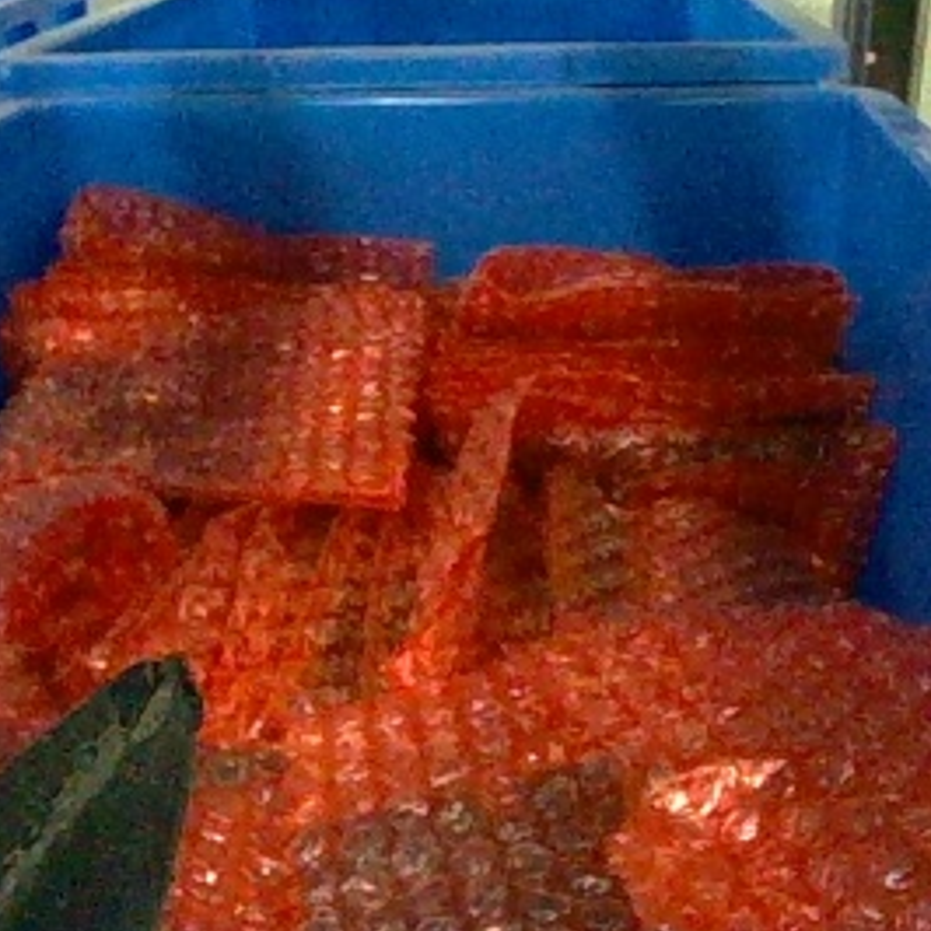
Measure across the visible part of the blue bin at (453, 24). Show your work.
Physical span ~ 34.6 cm
Edge pixels: (64, 29), (806, 21)
Apparent span = sqrt((806 - 64)**2 + (29 - 21)**2) = 742 px
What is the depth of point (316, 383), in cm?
44.4
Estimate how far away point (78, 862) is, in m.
0.08
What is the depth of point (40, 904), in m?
0.08
